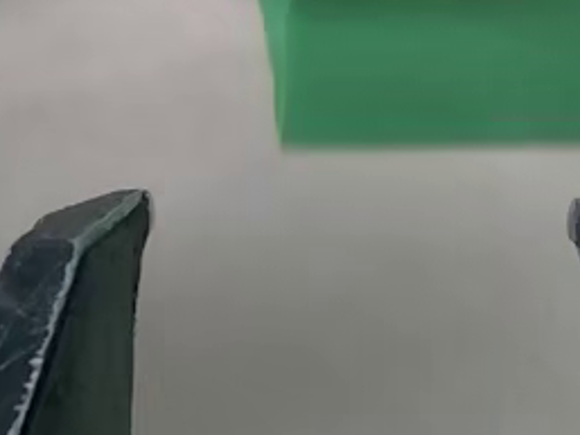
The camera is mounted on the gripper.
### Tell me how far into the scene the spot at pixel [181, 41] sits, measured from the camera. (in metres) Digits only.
0.233

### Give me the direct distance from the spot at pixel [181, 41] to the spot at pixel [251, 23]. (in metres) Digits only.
0.020

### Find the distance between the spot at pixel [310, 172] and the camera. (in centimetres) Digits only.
21.7

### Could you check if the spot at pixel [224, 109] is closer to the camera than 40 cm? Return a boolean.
true

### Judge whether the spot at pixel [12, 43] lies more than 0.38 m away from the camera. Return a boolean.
false

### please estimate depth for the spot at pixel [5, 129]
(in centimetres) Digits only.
21.0

